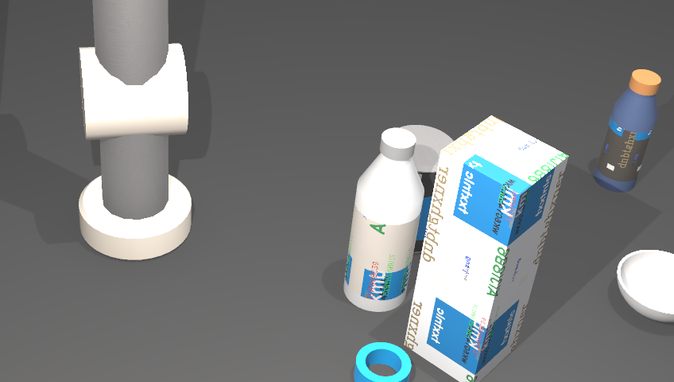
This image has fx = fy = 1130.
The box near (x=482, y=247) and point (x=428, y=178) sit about 17.0 centimeters from each other.
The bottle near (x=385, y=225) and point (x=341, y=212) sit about 17.8 centimeters from each other.
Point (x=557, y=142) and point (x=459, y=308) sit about 40.7 centimeters from each other.
